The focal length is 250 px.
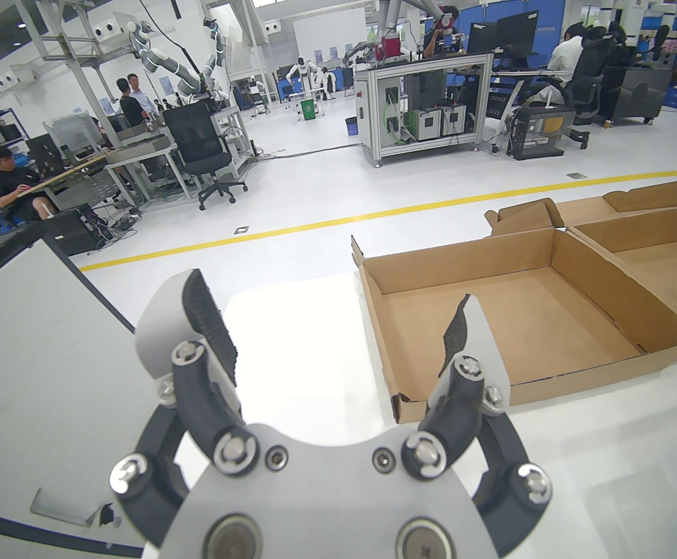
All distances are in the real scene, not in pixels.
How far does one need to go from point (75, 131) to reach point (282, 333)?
15.418 ft

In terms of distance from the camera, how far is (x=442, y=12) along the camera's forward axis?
7.674 ft

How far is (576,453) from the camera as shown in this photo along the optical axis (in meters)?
0.218

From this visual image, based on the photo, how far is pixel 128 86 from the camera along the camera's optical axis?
3477 millimetres

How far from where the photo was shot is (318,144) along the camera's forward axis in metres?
4.015

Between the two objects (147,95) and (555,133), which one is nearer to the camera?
(555,133)

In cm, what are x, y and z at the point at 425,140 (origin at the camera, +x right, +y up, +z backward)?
(111.8, 165.7, -289.5)

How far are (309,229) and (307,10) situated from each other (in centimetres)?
579.4

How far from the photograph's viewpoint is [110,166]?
3119 mm

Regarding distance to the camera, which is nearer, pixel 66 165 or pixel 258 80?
pixel 66 165

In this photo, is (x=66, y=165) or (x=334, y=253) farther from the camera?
(x=66, y=165)

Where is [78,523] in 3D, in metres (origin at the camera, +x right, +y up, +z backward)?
(-0.342, -0.327, -0.292)

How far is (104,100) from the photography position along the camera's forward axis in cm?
359.3

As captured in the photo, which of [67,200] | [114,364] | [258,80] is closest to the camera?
[114,364]

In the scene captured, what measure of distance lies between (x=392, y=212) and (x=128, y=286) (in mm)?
2272

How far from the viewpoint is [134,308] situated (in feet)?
5.821

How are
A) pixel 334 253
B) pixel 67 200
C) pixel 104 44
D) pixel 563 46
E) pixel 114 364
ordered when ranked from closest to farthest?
pixel 114 364 → pixel 334 253 → pixel 563 46 → pixel 67 200 → pixel 104 44

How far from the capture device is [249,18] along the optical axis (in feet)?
16.386

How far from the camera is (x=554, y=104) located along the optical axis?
2477 millimetres

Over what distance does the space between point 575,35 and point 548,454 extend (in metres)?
3.913

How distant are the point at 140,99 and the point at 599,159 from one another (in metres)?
5.955

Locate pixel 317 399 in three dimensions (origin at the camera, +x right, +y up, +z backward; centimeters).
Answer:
(-1.6, -14.7, -31.6)

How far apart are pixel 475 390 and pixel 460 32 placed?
4463mm
